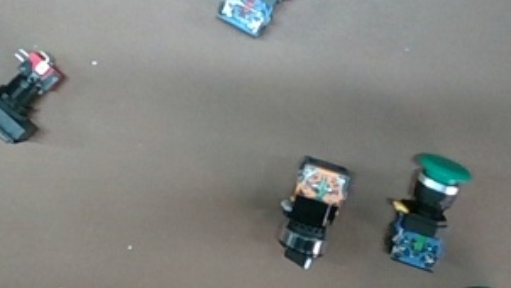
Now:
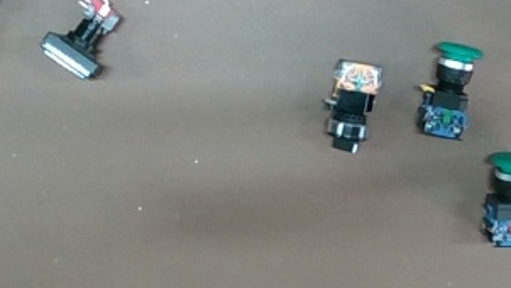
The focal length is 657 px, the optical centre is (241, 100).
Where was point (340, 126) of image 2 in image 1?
[293, 237]
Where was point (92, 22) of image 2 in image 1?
[26, 80]
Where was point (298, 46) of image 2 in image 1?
[259, 136]
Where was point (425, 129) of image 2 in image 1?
[392, 253]
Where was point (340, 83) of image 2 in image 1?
[300, 188]
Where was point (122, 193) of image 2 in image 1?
[42, 271]
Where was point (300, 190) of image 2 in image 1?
out of view
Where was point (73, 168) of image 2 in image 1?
out of view
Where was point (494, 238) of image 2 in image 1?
out of view
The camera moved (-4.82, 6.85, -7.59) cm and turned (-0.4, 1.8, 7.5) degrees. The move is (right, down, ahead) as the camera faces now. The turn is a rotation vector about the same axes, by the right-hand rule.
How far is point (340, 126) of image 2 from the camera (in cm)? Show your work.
In image 1: (293, 237)
Lens distortion: small
Without the rotation = (293, 237) rotated by (0.4, -1.8, -7.5) degrees = (289, 225)
Disparity in y = 225 - 126 = 99 px
Pixels from centre = 225 - 100 = 125 px
Depth = (focal length * move down - pixels from centre * move ahead) / disparity = (657 * 6.85 - 125 * (-7.59)) / 99 = (4500.45 - (-948.75)) / 99 = 5449.2 / 99 = 55.0 cm
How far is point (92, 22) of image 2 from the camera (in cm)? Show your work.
In image 1: (26, 80)
Lens distortion: small
Without the rotation = (26, 80) rotated by (0.4, -1.8, -7.5) degrees = (2, 105)
Disparity in x = 2 - 92 = -90 px
Pixels from centre = 2 - 241 = -239 px
Depth = (focal length * move right - pixels from centre * move ahead) / disparity = (657 * (-4.82) - (-239) * (-7.59)) / (-90) = (-3166.74 - 1814.01) / (-90) = -4980.75 / (-90) = 55.3 cm
